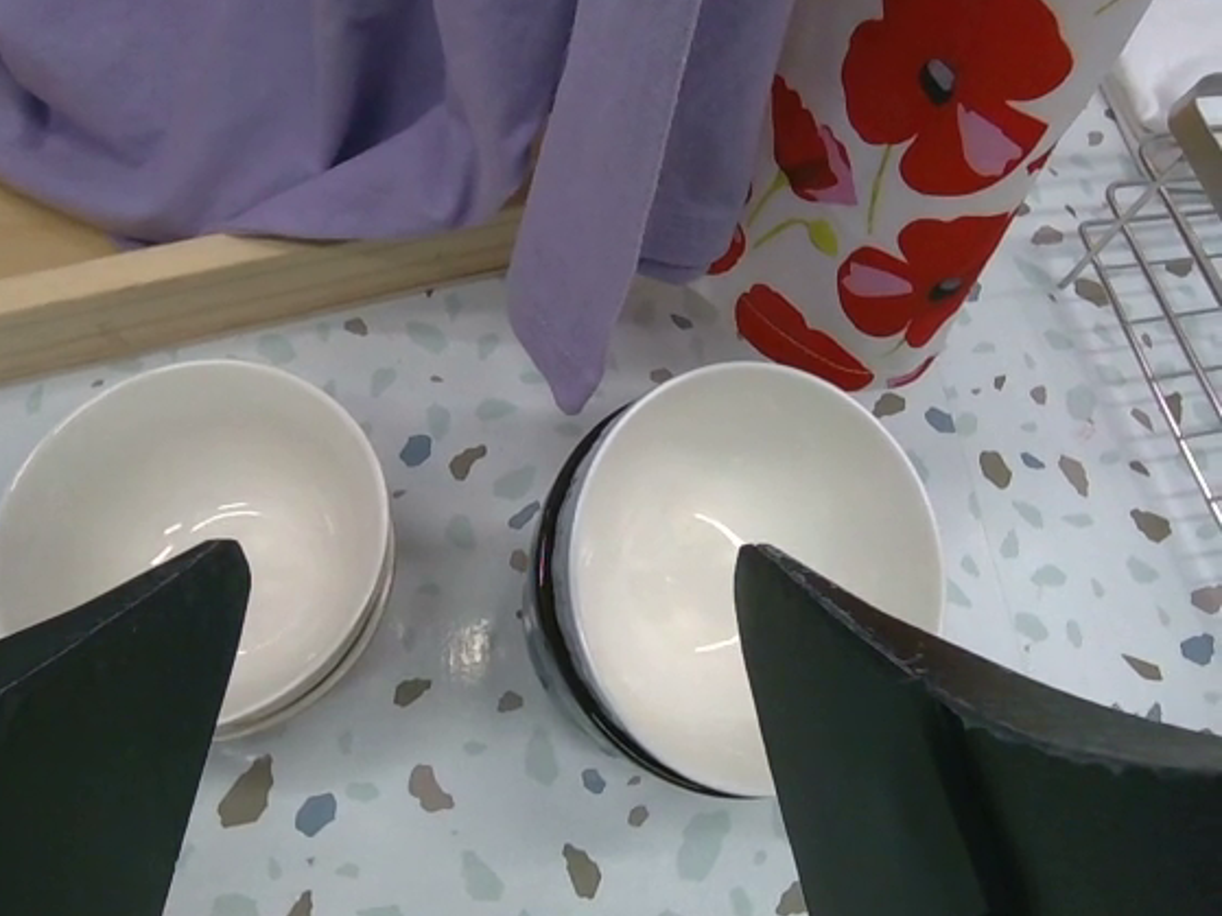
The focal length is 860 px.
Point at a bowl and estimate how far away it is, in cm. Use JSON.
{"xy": [219, 449], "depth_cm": 29.4}
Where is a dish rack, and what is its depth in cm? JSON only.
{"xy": [1166, 208], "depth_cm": 47.2}
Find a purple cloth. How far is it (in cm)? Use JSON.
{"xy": [175, 66], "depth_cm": 34.7}
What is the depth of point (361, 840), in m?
0.30
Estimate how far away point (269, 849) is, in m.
0.30
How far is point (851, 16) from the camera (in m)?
0.22
